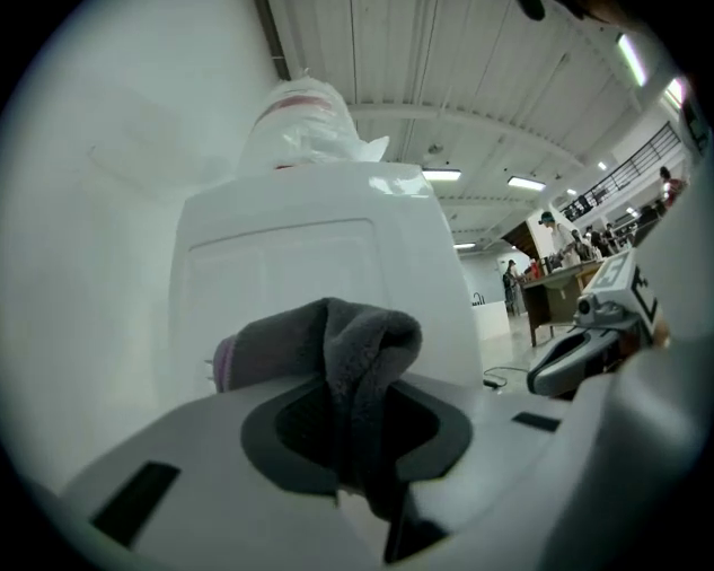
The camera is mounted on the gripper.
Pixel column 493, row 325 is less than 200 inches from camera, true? yep
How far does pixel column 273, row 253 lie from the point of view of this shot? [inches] about 5.4 inches
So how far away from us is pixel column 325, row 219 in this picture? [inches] about 5.8 inches
